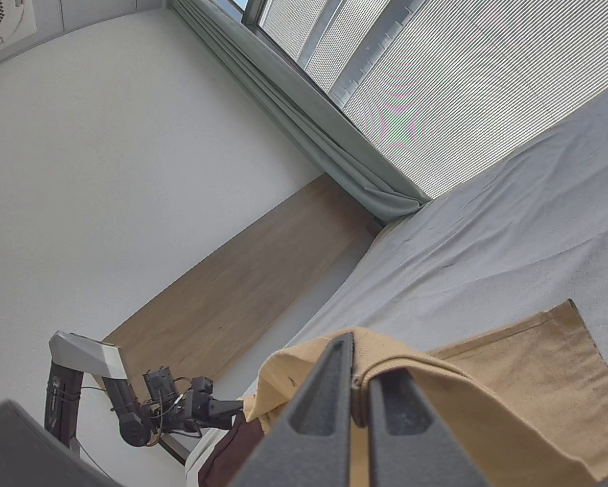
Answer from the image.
the spot at pixel <569, 356> distance from viewpoint = 16.2 cm
range the spot at pixel <335, 227> to the spot at pixel <454, 210> = 66.8 cm
deeper of the spot at pixel <224, 295> and the spot at pixel <454, 210> = the spot at pixel <224, 295>
the spot at pixel <527, 237>-to-spot at pixel <335, 227> depth gap = 98.5 cm
the spot at pixel <527, 237> ↔ the spot at pixel <569, 356> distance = 27.5 cm
